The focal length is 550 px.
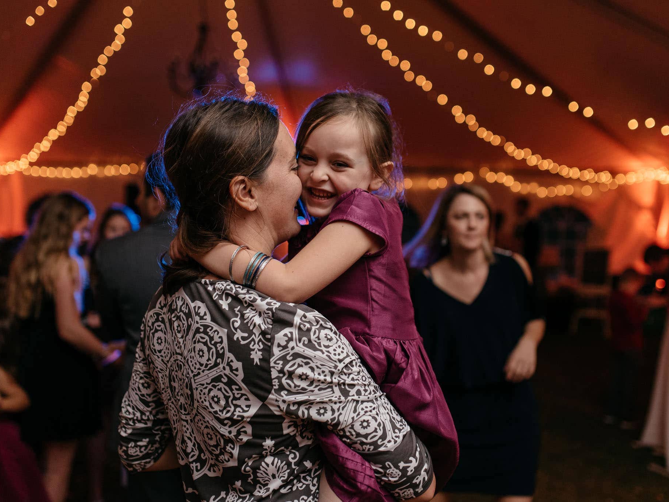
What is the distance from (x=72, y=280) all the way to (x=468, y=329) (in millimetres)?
1842

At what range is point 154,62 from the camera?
4987 millimetres

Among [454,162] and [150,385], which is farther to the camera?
[454,162]

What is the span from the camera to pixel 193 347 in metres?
0.93

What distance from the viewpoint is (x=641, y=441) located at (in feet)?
13.1

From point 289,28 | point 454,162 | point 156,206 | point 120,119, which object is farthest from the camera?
point 454,162

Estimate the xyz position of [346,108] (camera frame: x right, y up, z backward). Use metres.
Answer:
(0.03, 0.33, -1.29)

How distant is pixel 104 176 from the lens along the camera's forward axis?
9074 mm

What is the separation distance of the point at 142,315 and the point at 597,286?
343 inches

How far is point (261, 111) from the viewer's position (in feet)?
3.24

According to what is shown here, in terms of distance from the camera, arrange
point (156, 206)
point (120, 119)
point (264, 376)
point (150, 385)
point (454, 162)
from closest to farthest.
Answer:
point (264, 376)
point (150, 385)
point (156, 206)
point (120, 119)
point (454, 162)

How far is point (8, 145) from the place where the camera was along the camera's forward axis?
175 centimetres

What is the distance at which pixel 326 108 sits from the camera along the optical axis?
1.29 metres

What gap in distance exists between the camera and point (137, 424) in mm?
1150

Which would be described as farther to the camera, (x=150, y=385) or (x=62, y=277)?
(x=62, y=277)

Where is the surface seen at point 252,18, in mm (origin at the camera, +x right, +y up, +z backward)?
(-739, 2092, -4981)

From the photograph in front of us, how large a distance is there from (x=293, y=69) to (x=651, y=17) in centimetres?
335

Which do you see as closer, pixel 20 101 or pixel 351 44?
pixel 20 101

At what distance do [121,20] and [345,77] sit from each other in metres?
2.31

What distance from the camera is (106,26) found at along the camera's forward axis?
4196 millimetres

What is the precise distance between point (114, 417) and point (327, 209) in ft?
4.62

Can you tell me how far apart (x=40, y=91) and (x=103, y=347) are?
1220mm

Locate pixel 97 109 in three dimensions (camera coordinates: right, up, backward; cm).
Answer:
(-138, 82, -325)
